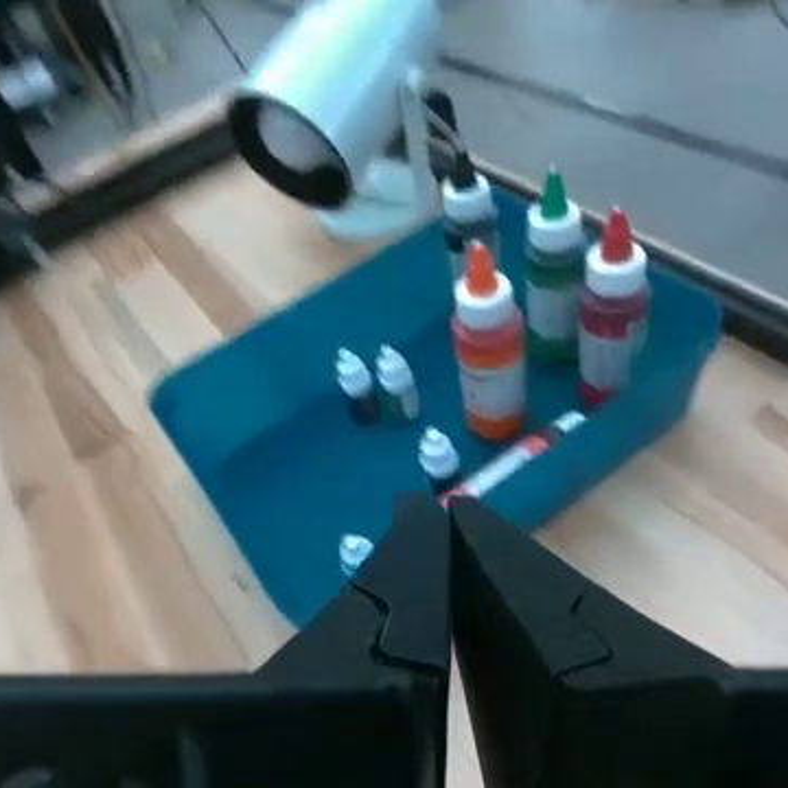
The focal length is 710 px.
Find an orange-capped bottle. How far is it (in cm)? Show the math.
Location: (489, 325)
Opposite edges: (453, 344), (523, 338)
Span in pixels = √((523 − 453)² + (344 − 338)²) = 70 px
Real span ≈ 3.4 cm
Depth = focal length × real span / span in pixels = 710 × 3.4 / 70 = 34.5 cm
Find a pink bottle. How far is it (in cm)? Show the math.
Location: (616, 307)
Opposite edges: (581, 307), (649, 307)
Span in pixels = 649 − 581 = 68 px
Real span ≈ 3.3 cm
Depth = focal length × real span / span in pixels = 710 × 3.3 / 68 = 34.5 cm
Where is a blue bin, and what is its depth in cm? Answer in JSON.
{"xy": [303, 473], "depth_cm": 41.9}
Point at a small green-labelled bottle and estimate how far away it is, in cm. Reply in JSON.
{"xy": [557, 241], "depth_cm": 37.2}
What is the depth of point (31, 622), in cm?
38.8
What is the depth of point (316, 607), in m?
0.35
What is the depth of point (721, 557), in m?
0.33
